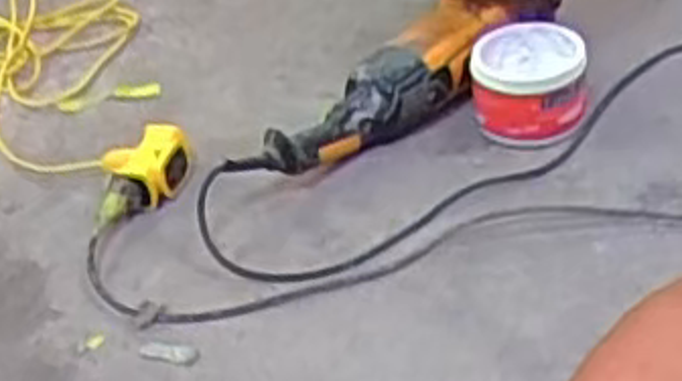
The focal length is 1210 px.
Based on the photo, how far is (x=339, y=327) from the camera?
101.4 centimetres

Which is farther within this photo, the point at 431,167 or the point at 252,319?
the point at 431,167

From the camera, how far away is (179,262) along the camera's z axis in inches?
43.13

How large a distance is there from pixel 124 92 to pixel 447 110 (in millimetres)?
364

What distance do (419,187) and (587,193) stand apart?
15.1cm

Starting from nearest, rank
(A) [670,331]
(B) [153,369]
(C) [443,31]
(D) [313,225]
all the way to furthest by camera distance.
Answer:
(A) [670,331] < (B) [153,369] < (D) [313,225] < (C) [443,31]

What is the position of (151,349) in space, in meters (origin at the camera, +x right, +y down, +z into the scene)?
(-0.160, 0.135, 1.009)

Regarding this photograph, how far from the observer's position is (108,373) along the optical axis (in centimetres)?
98.9

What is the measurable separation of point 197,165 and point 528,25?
1.181 ft

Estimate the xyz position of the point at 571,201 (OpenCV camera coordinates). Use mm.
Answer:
(208, 11, 1134)

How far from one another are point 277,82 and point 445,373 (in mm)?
488

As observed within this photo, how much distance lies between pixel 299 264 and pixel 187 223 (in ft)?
0.42

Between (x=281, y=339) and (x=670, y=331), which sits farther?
(x=281, y=339)

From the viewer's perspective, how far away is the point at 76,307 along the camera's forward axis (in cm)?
105.2

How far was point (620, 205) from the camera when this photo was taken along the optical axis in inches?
44.17

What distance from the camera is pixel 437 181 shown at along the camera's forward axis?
1166 mm

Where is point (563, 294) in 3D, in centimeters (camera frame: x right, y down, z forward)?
(18.6, 8.9, 104.6)

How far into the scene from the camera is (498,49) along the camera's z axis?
1.22 metres

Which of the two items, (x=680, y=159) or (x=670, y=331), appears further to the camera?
(x=680, y=159)

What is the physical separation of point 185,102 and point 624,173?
1.528ft

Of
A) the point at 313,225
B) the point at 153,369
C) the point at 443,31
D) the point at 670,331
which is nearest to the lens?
the point at 670,331

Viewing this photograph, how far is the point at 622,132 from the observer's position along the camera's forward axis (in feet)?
3.97

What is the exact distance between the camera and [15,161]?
120.2 cm
